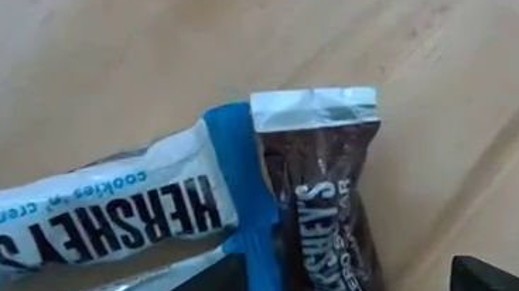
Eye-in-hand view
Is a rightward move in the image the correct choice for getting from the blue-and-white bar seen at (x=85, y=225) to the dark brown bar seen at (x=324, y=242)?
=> yes
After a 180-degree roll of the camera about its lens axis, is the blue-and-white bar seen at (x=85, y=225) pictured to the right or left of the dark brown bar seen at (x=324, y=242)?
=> right
